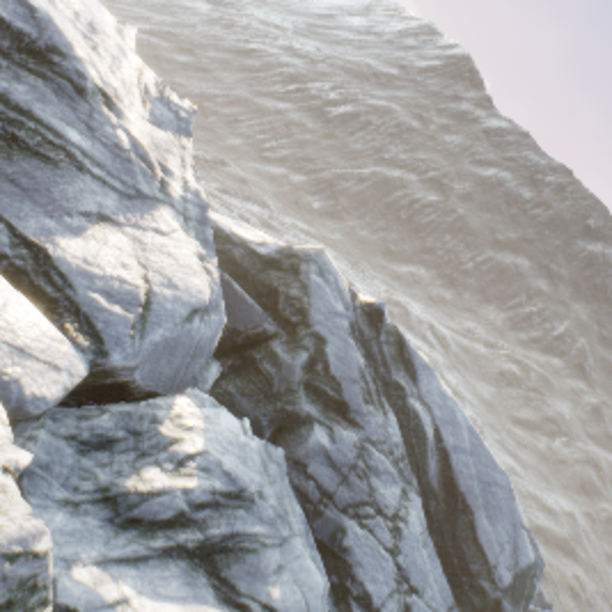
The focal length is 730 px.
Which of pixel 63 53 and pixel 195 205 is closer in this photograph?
pixel 63 53

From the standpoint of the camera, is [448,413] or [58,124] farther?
[448,413]

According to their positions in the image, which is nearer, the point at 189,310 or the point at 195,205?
the point at 189,310

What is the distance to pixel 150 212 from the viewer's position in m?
16.3

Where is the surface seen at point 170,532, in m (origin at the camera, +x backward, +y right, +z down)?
(-13.54, -2.17, 3.55)

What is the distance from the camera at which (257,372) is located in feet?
69.9

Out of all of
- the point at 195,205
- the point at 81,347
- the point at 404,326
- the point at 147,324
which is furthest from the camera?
the point at 404,326

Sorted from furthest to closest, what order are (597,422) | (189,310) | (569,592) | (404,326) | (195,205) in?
(597,422) > (404,326) > (569,592) > (195,205) > (189,310)

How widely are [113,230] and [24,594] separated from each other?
8364 millimetres

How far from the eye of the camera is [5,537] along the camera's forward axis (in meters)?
7.42

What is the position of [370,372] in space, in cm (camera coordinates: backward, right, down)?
(-2235, 195, 173)

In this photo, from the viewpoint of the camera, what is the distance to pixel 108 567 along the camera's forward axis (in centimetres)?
1233

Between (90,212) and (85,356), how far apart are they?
3.32 m

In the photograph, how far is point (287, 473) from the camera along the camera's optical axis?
18994mm

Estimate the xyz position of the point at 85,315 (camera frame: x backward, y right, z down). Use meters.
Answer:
(-12.91, -3.63, 0.01)

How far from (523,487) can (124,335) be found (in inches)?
1886

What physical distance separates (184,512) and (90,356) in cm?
324

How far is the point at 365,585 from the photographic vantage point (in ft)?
60.3

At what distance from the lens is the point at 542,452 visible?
2617 inches

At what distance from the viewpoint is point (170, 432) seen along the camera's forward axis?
49.2 feet

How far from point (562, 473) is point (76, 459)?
195ft

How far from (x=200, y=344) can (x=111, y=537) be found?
186 inches

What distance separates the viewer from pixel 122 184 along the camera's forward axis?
1589cm
